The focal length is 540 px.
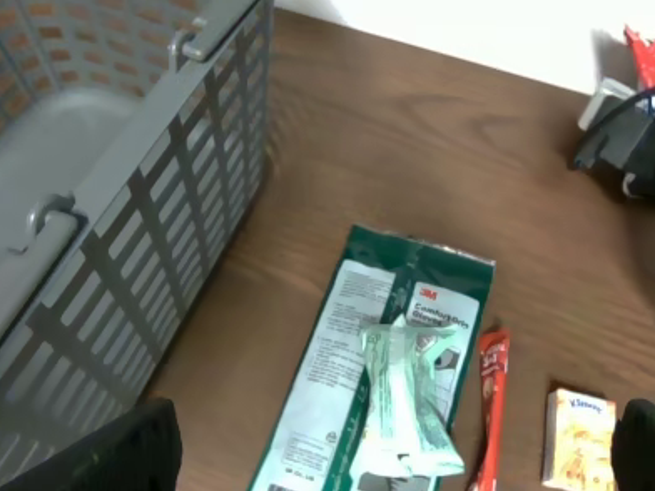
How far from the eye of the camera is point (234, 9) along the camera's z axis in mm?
267

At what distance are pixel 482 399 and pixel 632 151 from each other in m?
0.247

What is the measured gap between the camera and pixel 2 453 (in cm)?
25.2

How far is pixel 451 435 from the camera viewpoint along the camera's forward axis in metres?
0.436

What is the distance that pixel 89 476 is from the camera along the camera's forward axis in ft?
0.251

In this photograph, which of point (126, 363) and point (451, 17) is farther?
point (451, 17)

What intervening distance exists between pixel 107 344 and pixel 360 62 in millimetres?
455

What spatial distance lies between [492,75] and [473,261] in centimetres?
26.7

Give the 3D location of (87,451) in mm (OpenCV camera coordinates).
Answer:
(-32, 28, 78)

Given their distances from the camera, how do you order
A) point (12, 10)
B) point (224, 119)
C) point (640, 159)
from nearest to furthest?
point (224, 119) → point (640, 159) → point (12, 10)

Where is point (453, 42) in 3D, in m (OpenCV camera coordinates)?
(0.153, -0.245, 0.638)

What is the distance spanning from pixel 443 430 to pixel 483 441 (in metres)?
0.053

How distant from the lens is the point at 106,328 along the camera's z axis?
0.978 ft

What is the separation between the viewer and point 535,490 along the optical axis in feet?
1.362

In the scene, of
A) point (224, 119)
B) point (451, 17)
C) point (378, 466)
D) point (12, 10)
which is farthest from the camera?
point (451, 17)

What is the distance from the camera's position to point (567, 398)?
422 mm

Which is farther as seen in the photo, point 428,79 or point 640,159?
point 428,79

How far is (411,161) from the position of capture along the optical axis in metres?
0.572

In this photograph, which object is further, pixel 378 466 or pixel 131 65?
pixel 131 65

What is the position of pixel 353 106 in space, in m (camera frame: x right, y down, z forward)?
(0.030, -0.156, 0.607)

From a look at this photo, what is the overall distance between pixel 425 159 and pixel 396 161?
0.103ft

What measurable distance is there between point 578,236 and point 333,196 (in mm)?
255

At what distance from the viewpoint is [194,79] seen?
0.252 meters
